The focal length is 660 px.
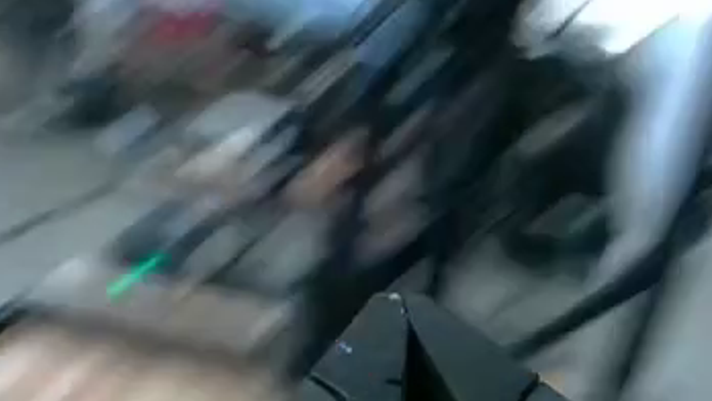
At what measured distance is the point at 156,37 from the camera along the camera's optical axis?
187.19 inches

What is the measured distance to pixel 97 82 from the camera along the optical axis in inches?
192.16

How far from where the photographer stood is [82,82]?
4892 millimetres

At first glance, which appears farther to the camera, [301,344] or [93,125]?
[93,125]

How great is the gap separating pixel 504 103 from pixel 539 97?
23 mm

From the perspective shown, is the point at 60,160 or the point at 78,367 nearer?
the point at 78,367

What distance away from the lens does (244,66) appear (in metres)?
4.670

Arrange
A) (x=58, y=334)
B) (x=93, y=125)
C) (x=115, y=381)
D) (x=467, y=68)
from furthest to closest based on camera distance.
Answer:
1. (x=93, y=125)
2. (x=58, y=334)
3. (x=115, y=381)
4. (x=467, y=68)

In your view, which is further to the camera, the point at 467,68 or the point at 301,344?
the point at 301,344

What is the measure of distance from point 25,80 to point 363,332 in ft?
18.121

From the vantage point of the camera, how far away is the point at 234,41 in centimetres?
465.3

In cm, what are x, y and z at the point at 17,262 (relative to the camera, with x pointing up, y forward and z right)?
(-31.9, 330.6, -172.7)

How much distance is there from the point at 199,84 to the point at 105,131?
848 mm

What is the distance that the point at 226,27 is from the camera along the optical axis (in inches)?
182.96

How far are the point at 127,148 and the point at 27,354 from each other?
444.2cm

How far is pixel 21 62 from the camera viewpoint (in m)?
4.909

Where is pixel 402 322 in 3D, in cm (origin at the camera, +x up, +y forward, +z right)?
(-1.7, 9.3, 0.6)

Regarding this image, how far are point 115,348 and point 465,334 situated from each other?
0.803m

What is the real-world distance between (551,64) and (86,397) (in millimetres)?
567

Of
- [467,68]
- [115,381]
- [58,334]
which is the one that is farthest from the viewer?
[58,334]

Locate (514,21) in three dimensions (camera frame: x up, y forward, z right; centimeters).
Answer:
(12.0, 45.2, 10.6)

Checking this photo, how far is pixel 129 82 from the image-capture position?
15.909 ft

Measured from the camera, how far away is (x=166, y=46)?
4747mm
